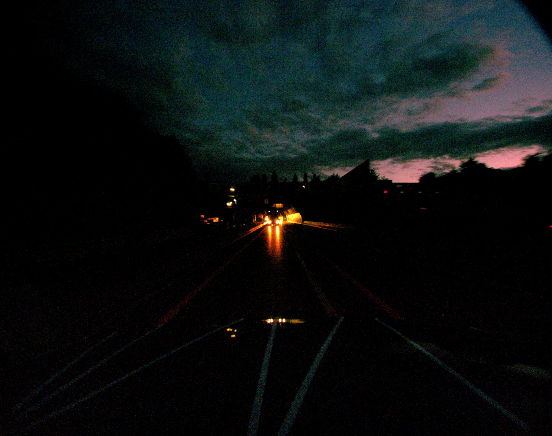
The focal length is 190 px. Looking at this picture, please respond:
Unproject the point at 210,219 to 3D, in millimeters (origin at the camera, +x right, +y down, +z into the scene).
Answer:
(-7055, -76, 20647)

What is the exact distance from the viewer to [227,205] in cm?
4745

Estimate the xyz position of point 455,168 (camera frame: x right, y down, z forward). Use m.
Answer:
(44.81, -12.96, 48.60)

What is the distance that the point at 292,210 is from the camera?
220 feet

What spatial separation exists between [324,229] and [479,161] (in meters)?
49.9

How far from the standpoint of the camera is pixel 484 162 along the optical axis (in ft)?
154

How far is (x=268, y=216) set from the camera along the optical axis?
4529cm

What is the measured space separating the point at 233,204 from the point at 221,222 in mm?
18562

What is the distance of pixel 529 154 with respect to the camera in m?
38.8

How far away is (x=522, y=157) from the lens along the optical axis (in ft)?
119

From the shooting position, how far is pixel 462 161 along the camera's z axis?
48.1 m

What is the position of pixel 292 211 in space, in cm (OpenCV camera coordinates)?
(533, -309, 6858)

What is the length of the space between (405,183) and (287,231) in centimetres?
3120

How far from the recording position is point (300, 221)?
52022mm

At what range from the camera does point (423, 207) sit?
15.1 metres
